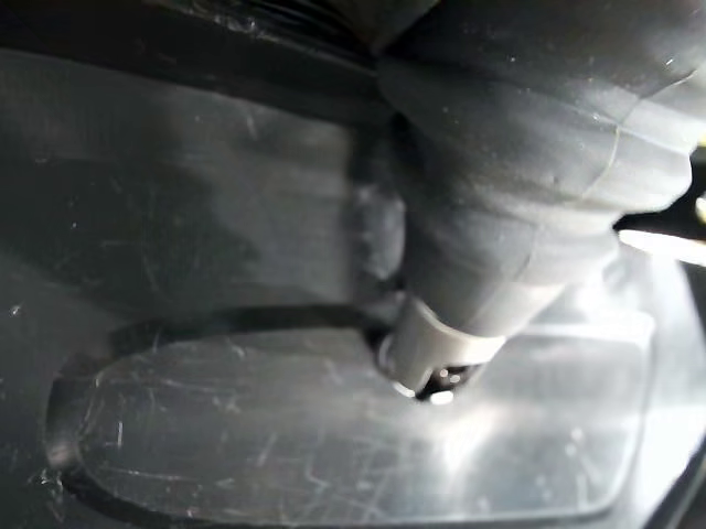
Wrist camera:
The camera is separated from the spot at pixel <28, 481> by 15 cm.
Seen from the camera, the spot at pixel <11, 29> lies at a depth of 16 cm.
The distance of the spot at pixel <28, 481> from the spot at pixel <11, 29> is about 22 cm.
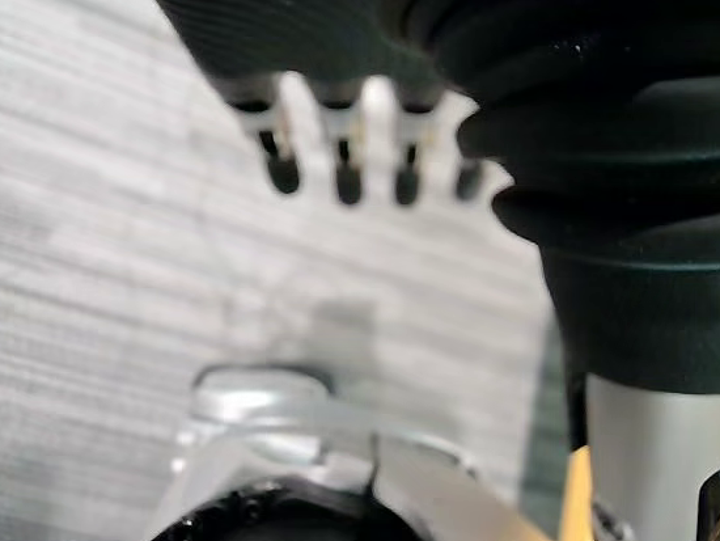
The camera is separated from the spot at pixel <317, 232> by 64 cm.
Seen from the camera, the spot at pixel <504, 366> lies at a depth of 67 cm.
The distance of the spot at pixel <433, 383> from the spot at pixel <504, 366> is about 13 cm.
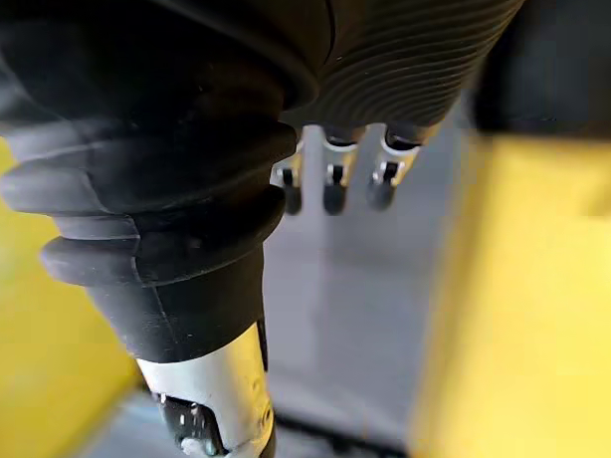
The camera is separated from the spot at pixel <48, 148> by 5 cm.
Seen from the camera, the spot at pixel <259, 422> lies at a depth of 9 cm.
The distance of the spot at pixel <259, 422> from the spot at pixel <64, 32> is about 10 cm.
